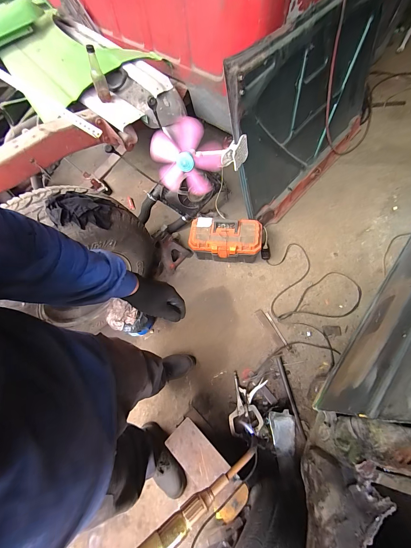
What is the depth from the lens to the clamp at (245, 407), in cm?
113.3
